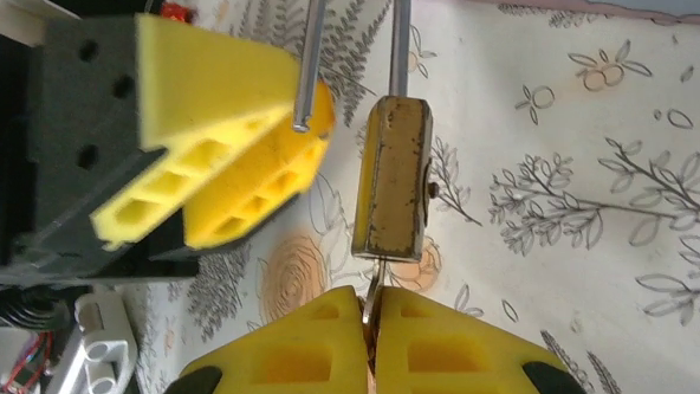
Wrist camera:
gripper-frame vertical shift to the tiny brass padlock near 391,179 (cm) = up by 3.4
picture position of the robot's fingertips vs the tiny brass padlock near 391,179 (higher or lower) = lower
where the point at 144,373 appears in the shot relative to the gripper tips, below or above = below
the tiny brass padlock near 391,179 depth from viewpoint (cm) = 7.5
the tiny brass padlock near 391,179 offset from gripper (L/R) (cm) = right by 0.3
